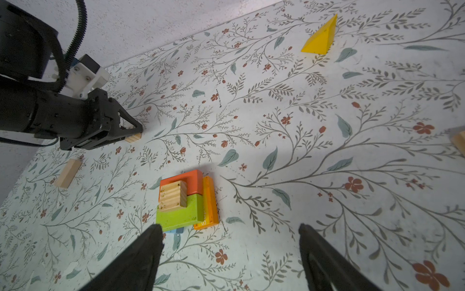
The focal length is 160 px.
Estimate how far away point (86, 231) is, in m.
0.282
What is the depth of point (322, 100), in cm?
22.4
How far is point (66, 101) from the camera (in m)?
0.224
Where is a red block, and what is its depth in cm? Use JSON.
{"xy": [192, 178], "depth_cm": 21.3}
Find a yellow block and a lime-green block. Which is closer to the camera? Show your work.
Yellow block: pixel (318, 44), depth ≈ 25.1 cm
Lime-green block: pixel (188, 216), depth ≈ 19.2 cm
Comparison: 19.2 < 25.1
Answer: lime-green block
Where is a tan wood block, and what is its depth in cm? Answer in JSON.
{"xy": [70, 170], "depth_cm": 36.2}
